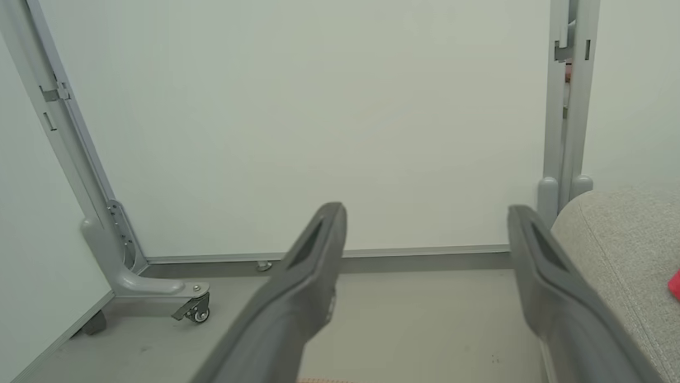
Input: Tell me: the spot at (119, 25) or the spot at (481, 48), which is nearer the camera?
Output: the spot at (481, 48)
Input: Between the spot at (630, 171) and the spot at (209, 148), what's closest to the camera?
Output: the spot at (630, 171)
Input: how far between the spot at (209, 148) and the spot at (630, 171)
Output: 85.4 cm
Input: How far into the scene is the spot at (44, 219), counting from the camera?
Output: 81.4 cm
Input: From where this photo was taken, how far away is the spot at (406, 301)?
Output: 85.2 cm
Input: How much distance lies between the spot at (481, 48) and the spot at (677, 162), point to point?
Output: 44.2 cm
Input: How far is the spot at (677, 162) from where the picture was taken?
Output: 67.0 cm
